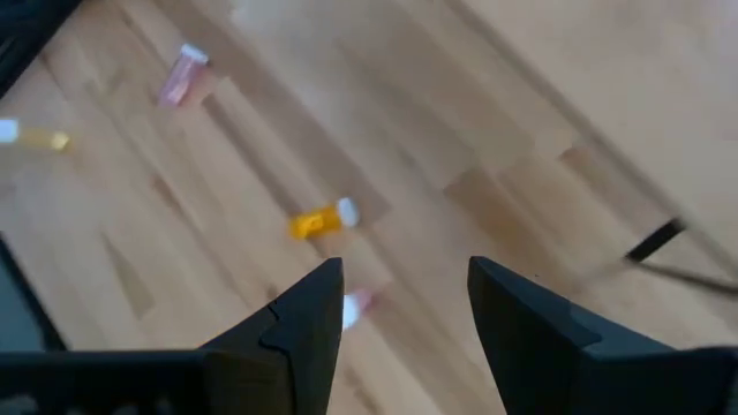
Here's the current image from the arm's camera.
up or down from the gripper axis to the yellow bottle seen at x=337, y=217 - Down
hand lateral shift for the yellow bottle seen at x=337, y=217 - Left 4.9 cm
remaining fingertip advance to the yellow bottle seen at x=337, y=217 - 23.2 cm
